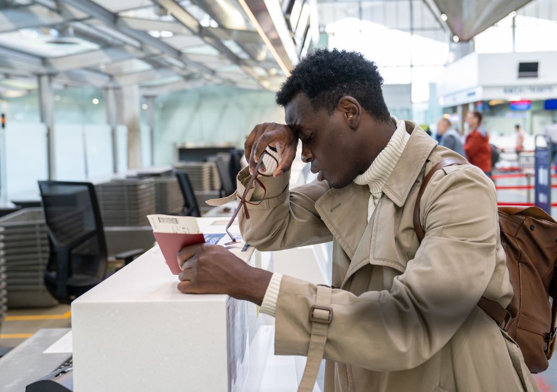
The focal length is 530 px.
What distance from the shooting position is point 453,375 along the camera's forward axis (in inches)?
47.8

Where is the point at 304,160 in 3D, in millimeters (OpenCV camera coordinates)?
(66, -90, 1346)

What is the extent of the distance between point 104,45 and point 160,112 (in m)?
12.8

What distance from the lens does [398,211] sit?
4.20ft

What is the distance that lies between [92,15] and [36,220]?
8.55 feet

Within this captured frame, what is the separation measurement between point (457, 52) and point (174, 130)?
11729mm

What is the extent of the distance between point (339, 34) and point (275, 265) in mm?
25732

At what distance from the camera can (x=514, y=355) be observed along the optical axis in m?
1.21

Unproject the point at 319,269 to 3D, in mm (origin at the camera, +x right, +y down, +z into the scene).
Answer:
(239, 426, 3062)

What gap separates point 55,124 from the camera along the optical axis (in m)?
10.4

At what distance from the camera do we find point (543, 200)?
892 cm

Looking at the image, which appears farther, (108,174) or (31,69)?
(108,174)

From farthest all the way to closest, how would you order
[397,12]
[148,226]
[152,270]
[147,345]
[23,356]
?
[397,12] > [148,226] > [23,356] > [152,270] > [147,345]

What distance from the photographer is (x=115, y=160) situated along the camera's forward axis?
13289mm

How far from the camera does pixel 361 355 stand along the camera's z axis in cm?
102

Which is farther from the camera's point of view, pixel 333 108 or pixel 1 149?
pixel 1 149

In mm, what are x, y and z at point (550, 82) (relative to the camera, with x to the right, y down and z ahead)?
(8123, -3391, 15727)

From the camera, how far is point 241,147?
2238 cm

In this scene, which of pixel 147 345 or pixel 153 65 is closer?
pixel 147 345

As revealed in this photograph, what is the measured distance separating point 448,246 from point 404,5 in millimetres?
29780

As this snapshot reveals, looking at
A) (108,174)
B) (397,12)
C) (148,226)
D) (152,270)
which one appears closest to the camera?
(152,270)

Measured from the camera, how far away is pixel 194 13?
5.52 meters

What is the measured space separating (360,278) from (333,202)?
0.26m
